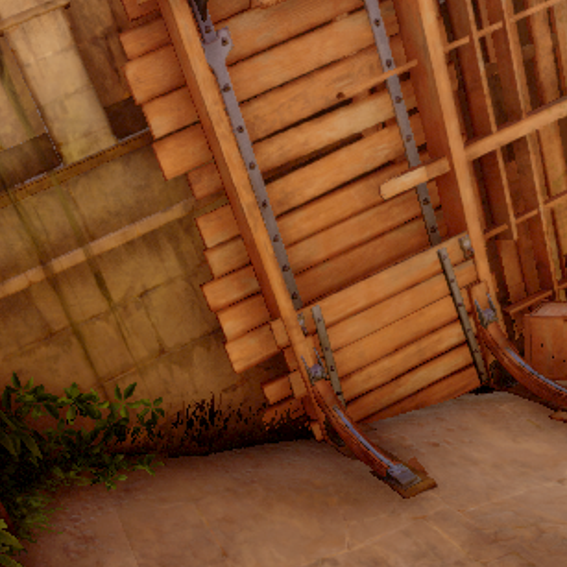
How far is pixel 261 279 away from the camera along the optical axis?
5.61 m

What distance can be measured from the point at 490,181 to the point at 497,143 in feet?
1.34

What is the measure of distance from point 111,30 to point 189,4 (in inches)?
26.5

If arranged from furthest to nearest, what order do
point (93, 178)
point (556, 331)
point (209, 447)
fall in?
1. point (556, 331)
2. point (209, 447)
3. point (93, 178)

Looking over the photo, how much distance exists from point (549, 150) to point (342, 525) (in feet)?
14.9

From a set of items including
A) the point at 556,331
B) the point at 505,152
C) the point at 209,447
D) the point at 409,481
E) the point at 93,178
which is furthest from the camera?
the point at 505,152

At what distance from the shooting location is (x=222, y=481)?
16.7ft

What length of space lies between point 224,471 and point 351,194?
9.42 feet

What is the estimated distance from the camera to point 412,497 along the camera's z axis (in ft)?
15.2

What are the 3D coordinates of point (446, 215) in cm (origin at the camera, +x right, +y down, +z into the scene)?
(152, -59, 645)

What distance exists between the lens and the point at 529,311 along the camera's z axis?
280 inches

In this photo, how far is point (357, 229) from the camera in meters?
6.12

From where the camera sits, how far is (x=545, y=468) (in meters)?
4.94

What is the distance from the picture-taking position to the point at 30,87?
495 cm

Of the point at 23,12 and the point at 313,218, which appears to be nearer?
the point at 23,12

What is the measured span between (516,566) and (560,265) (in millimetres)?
4192

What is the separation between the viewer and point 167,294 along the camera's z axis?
5.54m

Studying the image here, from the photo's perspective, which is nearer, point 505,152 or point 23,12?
point 23,12

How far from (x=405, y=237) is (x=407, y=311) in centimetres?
75

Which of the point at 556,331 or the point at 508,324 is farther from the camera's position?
the point at 508,324

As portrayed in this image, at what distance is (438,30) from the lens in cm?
588

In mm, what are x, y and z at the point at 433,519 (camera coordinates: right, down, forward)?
(1078, 1746, 4362)

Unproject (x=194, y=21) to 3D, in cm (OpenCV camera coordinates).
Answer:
(-79, -212, 534)
